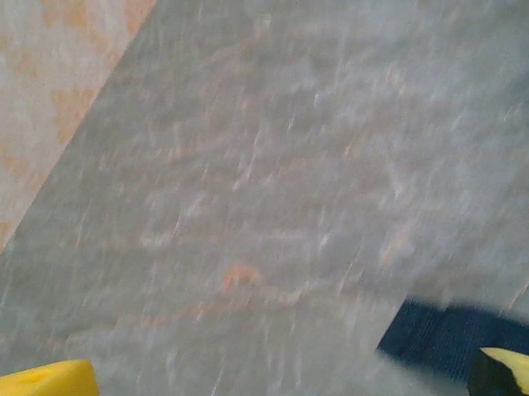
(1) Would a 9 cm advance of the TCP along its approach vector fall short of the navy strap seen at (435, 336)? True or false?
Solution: false
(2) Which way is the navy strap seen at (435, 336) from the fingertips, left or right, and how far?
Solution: For the navy strap seen at (435, 336): 6.0 cm right.
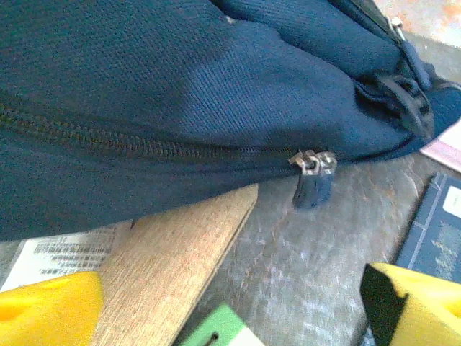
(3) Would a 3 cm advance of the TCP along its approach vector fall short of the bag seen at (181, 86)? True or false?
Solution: false
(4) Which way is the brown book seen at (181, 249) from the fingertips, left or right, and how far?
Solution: For the brown book seen at (181, 249): 3.1 cm left.
